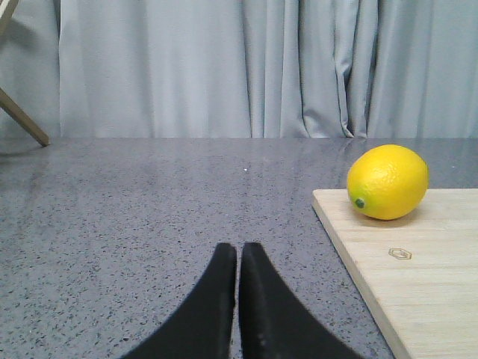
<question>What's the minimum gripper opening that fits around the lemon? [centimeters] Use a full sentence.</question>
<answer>The real width of the lemon is roughly 7.1 centimeters.</answer>
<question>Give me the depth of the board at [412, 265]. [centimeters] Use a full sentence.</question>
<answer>The board at [412, 265] sits 28.2 centimeters from the camera.</answer>
